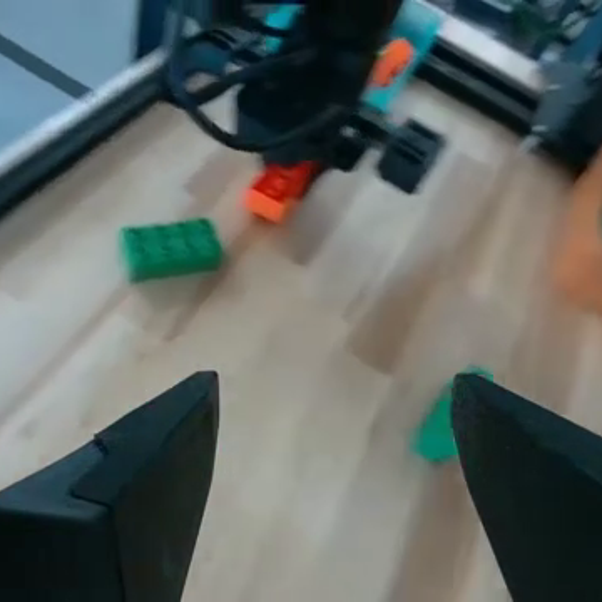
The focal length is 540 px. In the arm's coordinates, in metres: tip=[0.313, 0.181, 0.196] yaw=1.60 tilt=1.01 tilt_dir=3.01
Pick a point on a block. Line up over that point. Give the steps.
Block: pixel (280, 189)
Going straight down, the gripper lands at: (210, 585)
Gap right in the picture ≈ 0.018 m
Gap up in the picture ≈ 0.247 m
Picture right, in the arm's axes = (cos(yaw), sin(yaw)) = (cos(1.60), sin(1.60)) = (-0.029, 1.000)
Picture up, in the arm's axes = (-sin(yaw), cos(yaw)) = (-1.000, -0.029)
Move = gap right × picture right + gap up × picture up = 0.018 × (-0.029, 1.000) + 0.247 × (-1.000, -0.029) = (-0.248, 0.011) m
Target = tip + move = (0.313, 0.181) + (-0.248, 0.011) = (0.065, 0.192) m
Distance to move = √((-0.248)² + 0.011²) = 0.248 m
Lined up already (within 0.02 m)? 0.248 ≥ 0.02, so no
